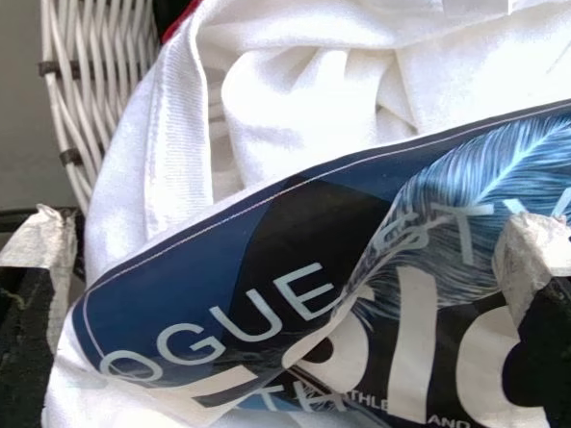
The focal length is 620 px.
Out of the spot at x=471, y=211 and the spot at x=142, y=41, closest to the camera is the spot at x=471, y=211.
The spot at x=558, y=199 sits 120 mm from the camera.
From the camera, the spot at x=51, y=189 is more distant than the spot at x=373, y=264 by 526 mm.
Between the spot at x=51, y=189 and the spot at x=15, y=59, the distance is 138 mm.
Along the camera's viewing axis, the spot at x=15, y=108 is 640 mm out.
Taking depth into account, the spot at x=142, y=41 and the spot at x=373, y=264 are 225 mm apart.
